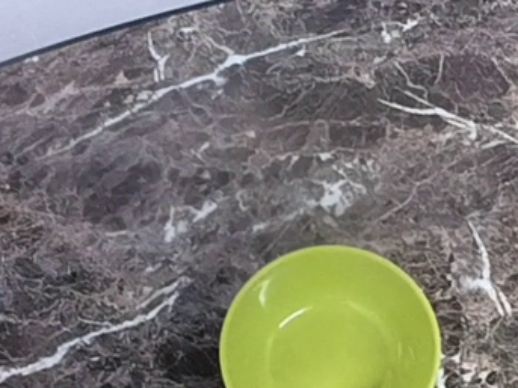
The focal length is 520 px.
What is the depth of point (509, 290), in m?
0.316
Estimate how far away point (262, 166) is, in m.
0.378
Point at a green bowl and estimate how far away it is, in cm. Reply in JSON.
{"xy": [331, 349], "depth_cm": 28.8}
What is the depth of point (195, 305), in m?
0.319
